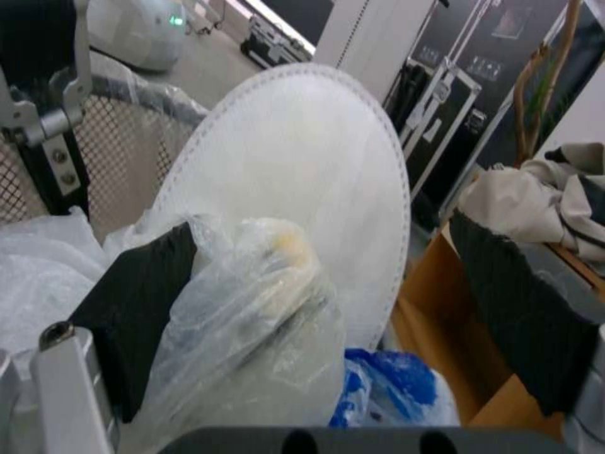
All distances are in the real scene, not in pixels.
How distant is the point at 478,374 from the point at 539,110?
133.5 cm

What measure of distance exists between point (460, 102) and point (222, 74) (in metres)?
1.381

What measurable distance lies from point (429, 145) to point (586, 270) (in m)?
1.235

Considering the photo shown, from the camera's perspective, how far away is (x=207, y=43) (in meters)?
2.258

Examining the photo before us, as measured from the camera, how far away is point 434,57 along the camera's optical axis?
262.5 centimetres

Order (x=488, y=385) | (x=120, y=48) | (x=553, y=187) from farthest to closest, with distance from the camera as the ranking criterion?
(x=120, y=48)
(x=488, y=385)
(x=553, y=187)

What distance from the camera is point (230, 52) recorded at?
2.492 metres

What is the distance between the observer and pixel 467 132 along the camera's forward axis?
2065 mm

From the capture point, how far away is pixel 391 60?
4.805 ft

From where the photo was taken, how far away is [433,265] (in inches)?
37.25

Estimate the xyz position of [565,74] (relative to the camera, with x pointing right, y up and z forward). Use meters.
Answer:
(1.459, 0.638, 1.696)

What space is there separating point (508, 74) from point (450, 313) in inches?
60.43

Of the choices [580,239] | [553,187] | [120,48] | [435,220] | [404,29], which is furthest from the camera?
[435,220]

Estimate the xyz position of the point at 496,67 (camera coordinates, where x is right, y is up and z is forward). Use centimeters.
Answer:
(128.7, 79.7, 202.3)

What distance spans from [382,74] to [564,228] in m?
1.048

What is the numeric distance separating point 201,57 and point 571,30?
82.35 inches

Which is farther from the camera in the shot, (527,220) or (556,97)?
(556,97)

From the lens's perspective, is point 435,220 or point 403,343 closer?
point 403,343

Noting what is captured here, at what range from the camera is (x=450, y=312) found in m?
1.019

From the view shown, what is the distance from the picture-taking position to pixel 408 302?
99.1 cm

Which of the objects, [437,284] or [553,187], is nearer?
[553,187]

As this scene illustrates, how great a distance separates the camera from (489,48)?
2.129m

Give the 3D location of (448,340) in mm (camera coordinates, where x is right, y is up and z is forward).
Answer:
(459, -269, 965)
